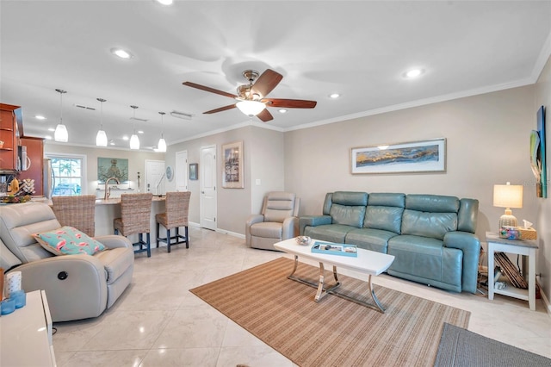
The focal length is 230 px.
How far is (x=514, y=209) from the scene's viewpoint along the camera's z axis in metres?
2.89

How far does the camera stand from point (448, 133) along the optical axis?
333 cm

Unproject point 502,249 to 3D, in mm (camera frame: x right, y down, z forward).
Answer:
(2293, 666, 2363)

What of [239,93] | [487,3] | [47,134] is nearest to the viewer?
[487,3]

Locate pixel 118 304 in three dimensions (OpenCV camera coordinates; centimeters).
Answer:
(-158, 122, 235)

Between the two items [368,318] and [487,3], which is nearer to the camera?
[487,3]

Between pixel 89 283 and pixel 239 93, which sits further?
pixel 239 93

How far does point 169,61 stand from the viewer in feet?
7.71

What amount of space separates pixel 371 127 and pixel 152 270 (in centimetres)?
409

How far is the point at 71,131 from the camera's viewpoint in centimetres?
562

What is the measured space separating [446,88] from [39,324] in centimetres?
431

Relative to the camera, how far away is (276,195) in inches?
186

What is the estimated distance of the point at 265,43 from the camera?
203cm

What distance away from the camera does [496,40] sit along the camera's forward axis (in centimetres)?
202

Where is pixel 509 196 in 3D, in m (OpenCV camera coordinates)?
(2.45, 0.14, 2.45)

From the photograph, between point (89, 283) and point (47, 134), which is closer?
point (89, 283)

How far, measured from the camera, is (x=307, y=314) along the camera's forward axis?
7.17 feet

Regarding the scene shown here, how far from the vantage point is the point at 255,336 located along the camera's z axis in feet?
6.17

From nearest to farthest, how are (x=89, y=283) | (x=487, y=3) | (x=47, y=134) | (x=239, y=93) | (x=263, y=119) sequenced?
(x=487, y=3), (x=89, y=283), (x=239, y=93), (x=263, y=119), (x=47, y=134)

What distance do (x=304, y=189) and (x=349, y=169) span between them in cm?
111

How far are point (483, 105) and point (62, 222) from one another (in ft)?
18.5

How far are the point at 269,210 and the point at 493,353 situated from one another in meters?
3.51

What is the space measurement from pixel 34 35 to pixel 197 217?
481 cm
